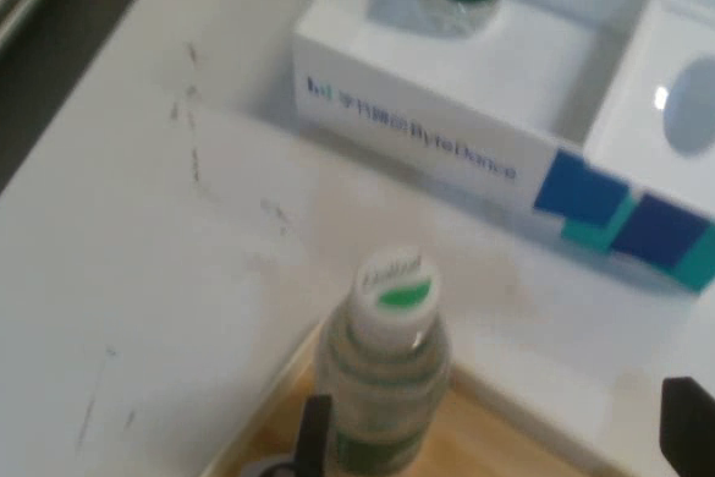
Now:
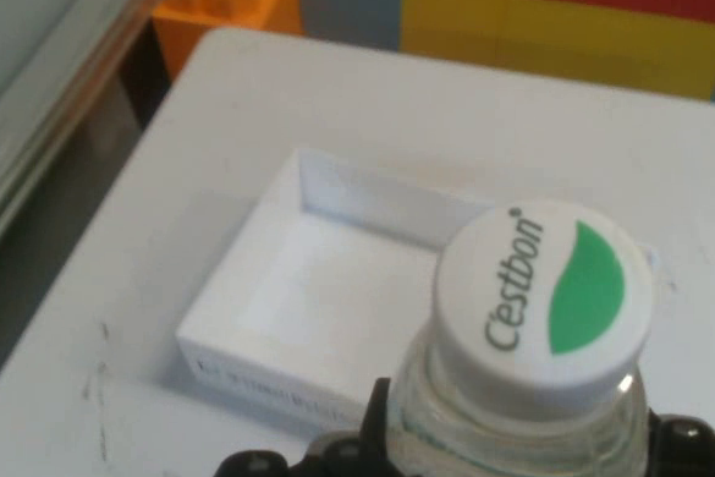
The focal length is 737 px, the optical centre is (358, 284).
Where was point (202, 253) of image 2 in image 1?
out of view
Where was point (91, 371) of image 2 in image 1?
[179, 93]
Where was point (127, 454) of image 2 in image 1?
[221, 177]
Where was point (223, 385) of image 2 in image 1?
[327, 119]
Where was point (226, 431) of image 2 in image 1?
[329, 167]
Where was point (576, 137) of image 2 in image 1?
out of view
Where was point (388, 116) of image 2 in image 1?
out of view
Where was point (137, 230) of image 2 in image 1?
out of view
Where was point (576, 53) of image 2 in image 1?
out of view
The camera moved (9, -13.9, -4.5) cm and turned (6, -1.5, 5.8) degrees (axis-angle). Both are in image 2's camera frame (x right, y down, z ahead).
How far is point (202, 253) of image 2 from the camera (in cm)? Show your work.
Same point in image 1: out of view, so can't triangulate
Depth by eye ≈ 66.5 cm
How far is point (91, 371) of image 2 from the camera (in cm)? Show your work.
Same point in image 1: (179, 93)
Lens distortion: small
With the camera's turn undone = (179, 93) rotated by (-6, 1.5, -5.8) degrees = (189, 192)
Shift in y = 192 − 371 = -179 px
Pixels from centre = 192 − 284 = -92 px
Depth = (focal length × move down − pixels from centre × move ahead) ÷ shift = (737 × (-13.9) − (-92) × (-4.5)) ÷ (-179) = (-10244.3 − 414) ÷ (-179) = -10658.3 ÷ (-179) = 59.5 cm
